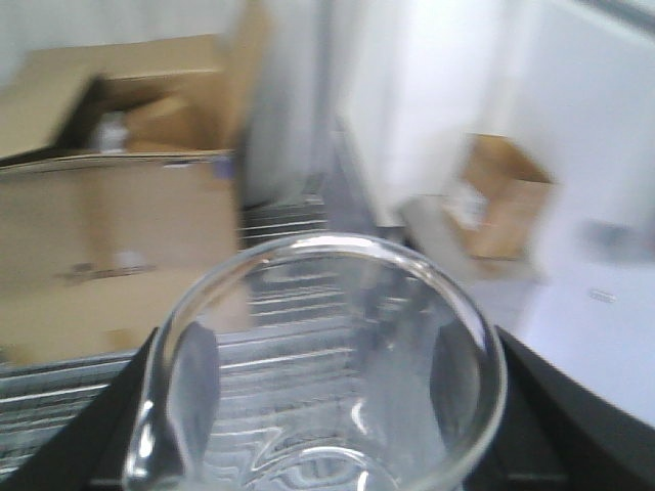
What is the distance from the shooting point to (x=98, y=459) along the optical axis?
0.239 ft

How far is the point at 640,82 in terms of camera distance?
0.82m

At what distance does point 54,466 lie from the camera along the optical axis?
71 millimetres

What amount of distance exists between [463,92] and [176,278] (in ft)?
3.01

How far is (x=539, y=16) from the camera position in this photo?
1121 millimetres

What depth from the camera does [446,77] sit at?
1382mm

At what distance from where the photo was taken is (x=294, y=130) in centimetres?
151.1

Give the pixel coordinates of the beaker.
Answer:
(328, 369)

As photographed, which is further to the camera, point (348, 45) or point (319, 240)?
point (348, 45)

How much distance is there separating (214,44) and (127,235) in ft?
2.10

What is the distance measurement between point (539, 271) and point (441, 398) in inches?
44.49

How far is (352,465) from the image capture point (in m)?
0.12

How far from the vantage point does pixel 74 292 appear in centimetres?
100.1

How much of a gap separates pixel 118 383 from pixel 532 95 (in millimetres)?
1228

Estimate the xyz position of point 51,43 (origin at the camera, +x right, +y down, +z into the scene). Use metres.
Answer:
(-0.730, -0.494, 1.361)

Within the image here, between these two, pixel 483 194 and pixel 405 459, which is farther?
pixel 483 194

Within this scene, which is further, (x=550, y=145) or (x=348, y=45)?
(x=348, y=45)

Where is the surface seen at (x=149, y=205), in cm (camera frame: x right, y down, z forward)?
(-31.8, -4.3, 91.9)
